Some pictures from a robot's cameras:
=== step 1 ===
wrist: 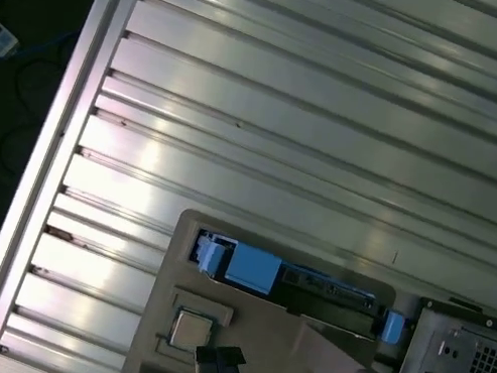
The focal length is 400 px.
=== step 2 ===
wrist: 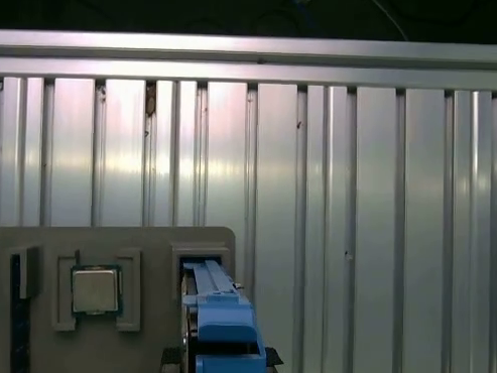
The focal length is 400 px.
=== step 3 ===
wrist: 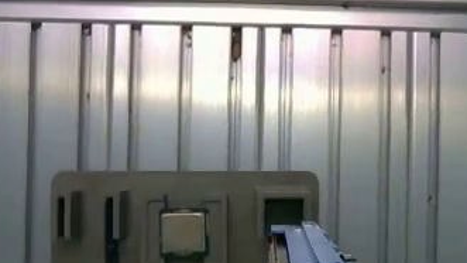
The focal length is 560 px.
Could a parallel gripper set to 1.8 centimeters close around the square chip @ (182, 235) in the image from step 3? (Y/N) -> N
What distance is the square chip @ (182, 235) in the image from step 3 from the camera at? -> Looks like 42.0 centimeters.
